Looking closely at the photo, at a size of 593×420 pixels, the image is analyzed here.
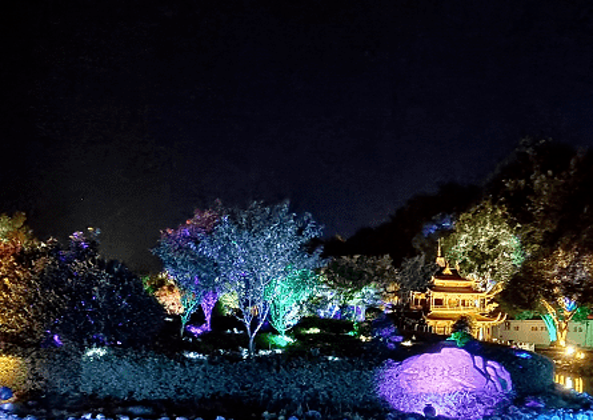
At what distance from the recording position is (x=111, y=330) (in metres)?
19.9

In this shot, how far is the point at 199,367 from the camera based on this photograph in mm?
18921

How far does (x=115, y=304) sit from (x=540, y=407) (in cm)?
1452

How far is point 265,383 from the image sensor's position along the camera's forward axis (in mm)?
18900

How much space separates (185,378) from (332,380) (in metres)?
4.60

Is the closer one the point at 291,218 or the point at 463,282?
the point at 291,218

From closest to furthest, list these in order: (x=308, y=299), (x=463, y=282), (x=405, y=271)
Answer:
(x=308, y=299)
(x=405, y=271)
(x=463, y=282)

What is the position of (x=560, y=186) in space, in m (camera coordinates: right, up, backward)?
(20.34, 1.57, -50.85)

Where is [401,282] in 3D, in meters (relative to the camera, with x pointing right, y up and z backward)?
(5.48, -3.87, -33.06)

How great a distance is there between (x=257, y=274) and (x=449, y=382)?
7.23m

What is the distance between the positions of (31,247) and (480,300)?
3016 cm

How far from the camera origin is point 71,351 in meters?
19.7

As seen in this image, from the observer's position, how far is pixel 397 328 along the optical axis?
29.8m

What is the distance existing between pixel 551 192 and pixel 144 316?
39.6 meters

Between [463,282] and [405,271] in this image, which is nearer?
[405,271]

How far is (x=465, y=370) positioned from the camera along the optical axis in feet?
66.3

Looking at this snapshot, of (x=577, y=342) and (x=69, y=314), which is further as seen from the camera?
(x=577, y=342)

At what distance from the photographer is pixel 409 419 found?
60.7ft

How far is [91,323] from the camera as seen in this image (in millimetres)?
19870

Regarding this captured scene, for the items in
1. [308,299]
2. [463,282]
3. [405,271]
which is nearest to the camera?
[308,299]

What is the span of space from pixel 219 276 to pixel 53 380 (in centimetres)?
653

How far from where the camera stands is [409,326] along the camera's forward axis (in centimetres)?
3089

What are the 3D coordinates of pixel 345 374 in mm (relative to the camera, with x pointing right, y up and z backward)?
(1549, -5188, -19348)
